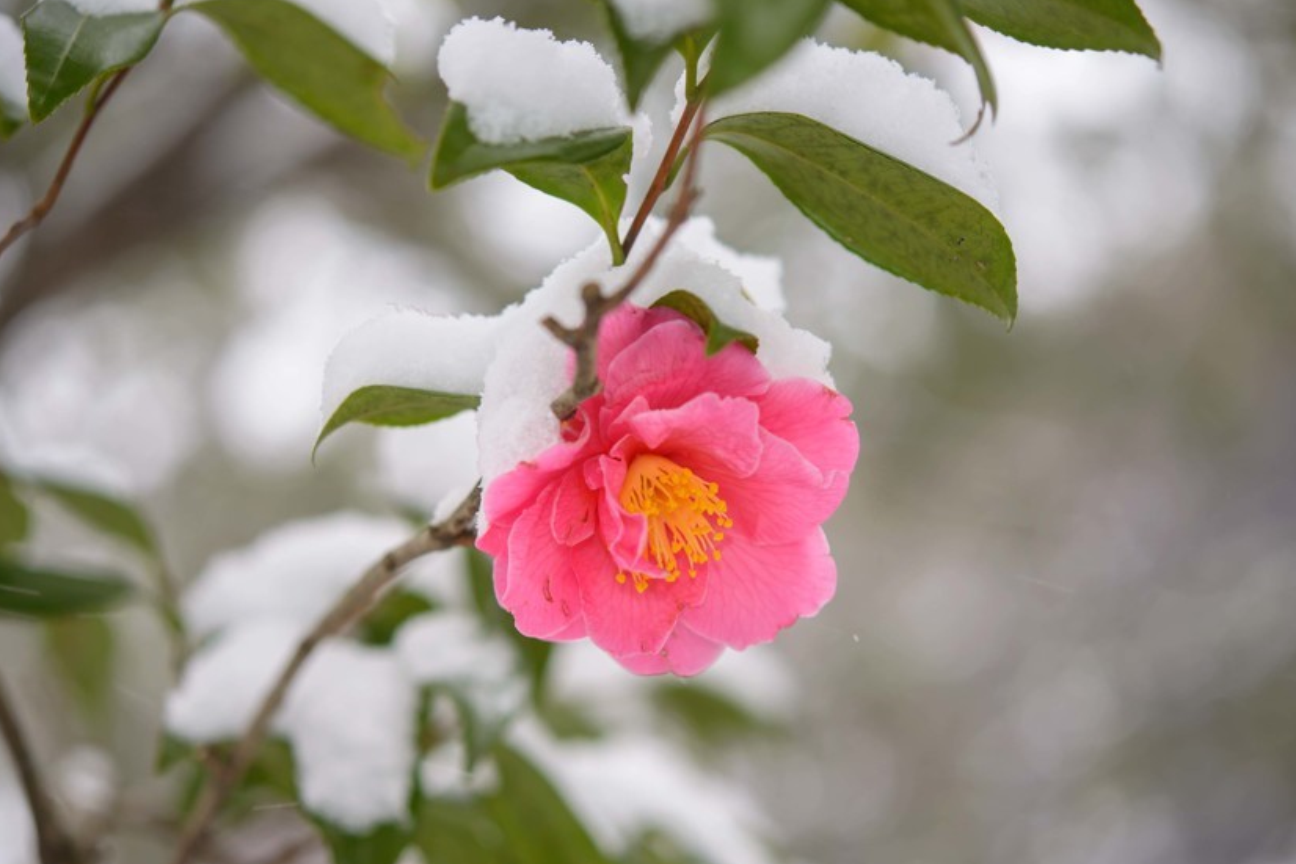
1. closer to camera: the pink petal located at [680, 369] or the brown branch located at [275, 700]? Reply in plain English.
Comparing the pink petal located at [680, 369] with the brown branch located at [275, 700], the nearer to the camera is the pink petal.
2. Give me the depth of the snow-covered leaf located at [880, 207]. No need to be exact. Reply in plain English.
In this image, the depth of the snow-covered leaf located at [880, 207] is roughly 275 mm.
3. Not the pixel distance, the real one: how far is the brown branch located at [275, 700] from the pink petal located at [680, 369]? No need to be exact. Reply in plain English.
Straight-line distance, the brown branch located at [275, 700] to the pink petal located at [680, 369]: 128 mm.
